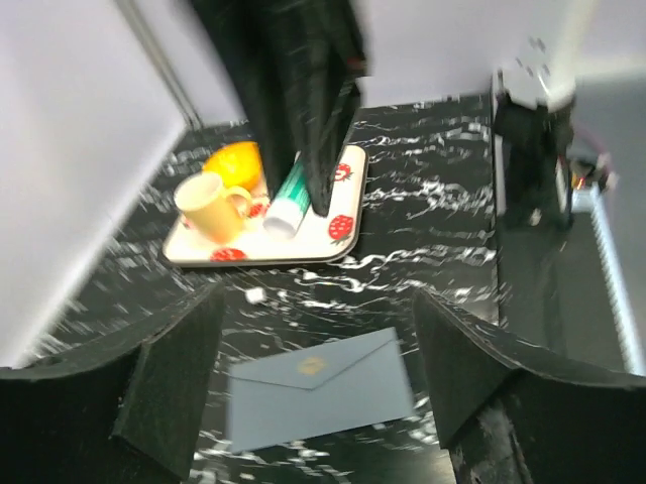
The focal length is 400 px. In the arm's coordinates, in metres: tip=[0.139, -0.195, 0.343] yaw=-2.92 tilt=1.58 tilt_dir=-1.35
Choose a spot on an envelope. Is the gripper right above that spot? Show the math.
Envelope: at (348, 383)
Where the gripper would land: (404, 475)
Gap right in the picture ≈ -0.053 m
Gap up in the picture ≈ 0.099 m
Picture right, in the arm's axes = (cos(yaw), sin(yaw)) = (cos(-2.92), sin(-2.92)) = (-0.976, -0.220)
Picture up, in the arm's axes = (-sin(yaw), cos(yaw)) = (0.220, -0.976)
Move = gap right · picture right + gap up · picture up = -0.053 · (-0.976, -0.220) + 0.099 · (0.220, -0.976) = (0.074, -0.085) m
New position = tip + move = (0.139, -0.195) + (0.074, -0.085) = (0.213, -0.280) m
Length of the move = √(0.074² + (-0.085)²) = 0.113 m
Lined up (within 0.02 m)? 0.113 ≥ 0.02, so no
